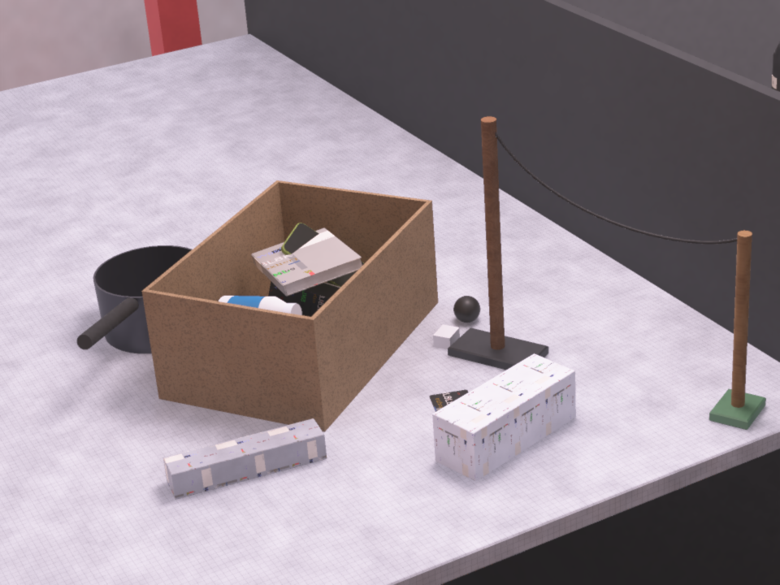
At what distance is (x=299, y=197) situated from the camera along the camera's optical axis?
2424mm

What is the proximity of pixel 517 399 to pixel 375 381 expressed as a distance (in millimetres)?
273

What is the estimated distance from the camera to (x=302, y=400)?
6.896 feet

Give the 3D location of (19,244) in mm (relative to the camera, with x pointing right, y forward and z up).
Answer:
(-628, 2693, 80)

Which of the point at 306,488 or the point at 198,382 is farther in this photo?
the point at 198,382

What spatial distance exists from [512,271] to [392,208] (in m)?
0.243

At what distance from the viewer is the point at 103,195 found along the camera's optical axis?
2855 mm

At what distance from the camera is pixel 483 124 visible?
2086 millimetres

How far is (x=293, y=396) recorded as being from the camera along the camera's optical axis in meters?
2.105

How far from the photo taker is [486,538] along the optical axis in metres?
1.881

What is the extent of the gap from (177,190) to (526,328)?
821 mm

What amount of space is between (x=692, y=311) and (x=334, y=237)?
0.536 metres

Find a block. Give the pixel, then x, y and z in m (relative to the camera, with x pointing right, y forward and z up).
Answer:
[445, 336], at (0.080, 2.276, -0.063)

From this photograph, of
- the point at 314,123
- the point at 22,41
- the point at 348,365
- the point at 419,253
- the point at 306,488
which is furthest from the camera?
the point at 22,41

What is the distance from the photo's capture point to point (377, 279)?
219.3 centimetres

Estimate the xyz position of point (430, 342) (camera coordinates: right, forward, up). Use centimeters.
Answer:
(5.8, 230.4, -7.2)

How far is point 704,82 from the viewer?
2164mm

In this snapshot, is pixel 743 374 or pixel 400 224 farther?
pixel 400 224
